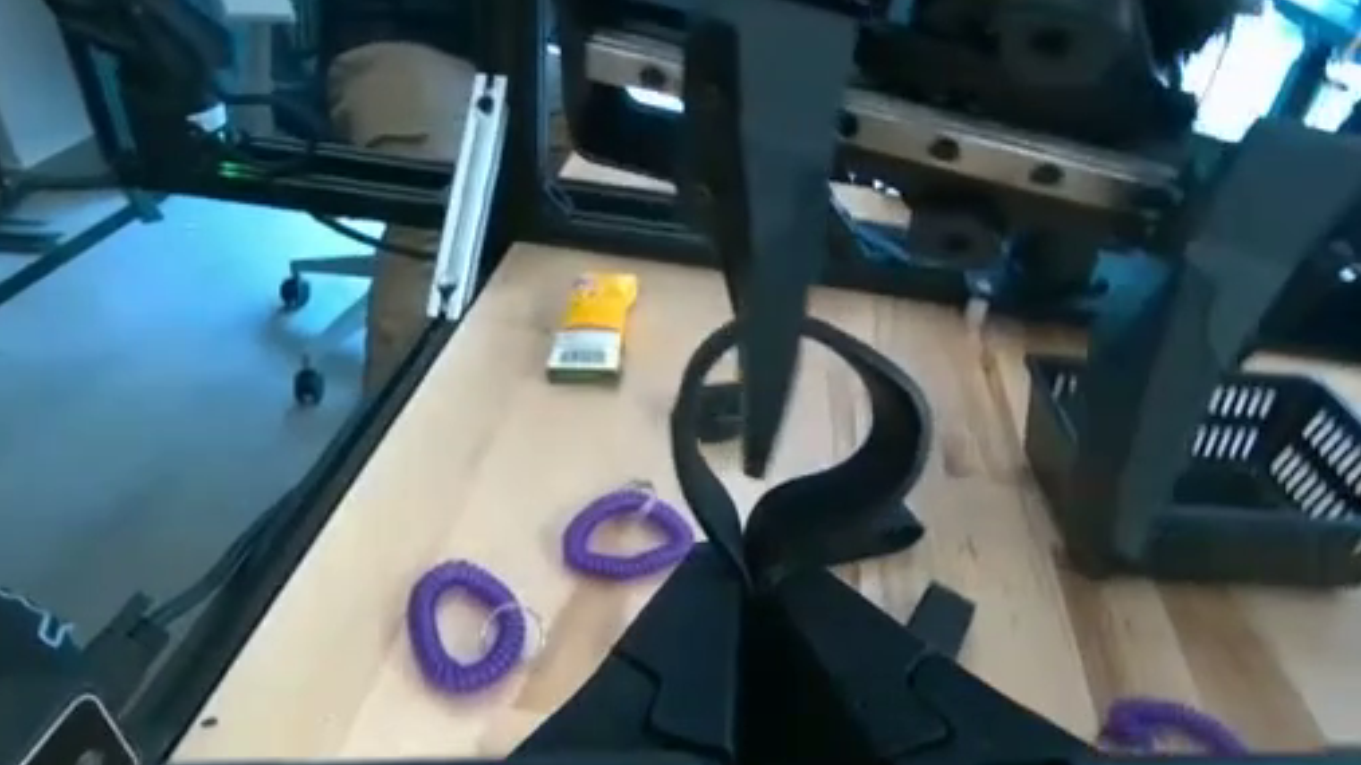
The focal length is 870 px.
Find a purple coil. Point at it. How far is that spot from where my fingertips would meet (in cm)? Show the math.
Where the fingertips would meet: at (758, 570), depth: about 10.9 cm
Purple coil: at (457, 677), depth: about 30.5 cm
Forward = object depth - fingertip depth = 30.5 - 10.9 = 19.6 cm
Right of the fingertips: about -8.7 cm
Down from the fingertips: about 7.1 cm
Straight-line distance = sqrt(forward^2 + right^2 + down^2) = sqrt(19.6^2 + (-8.7)^2 + 7.1^2) = 22.6 cm
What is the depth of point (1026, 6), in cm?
15.4
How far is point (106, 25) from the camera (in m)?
0.53
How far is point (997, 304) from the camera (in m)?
0.56
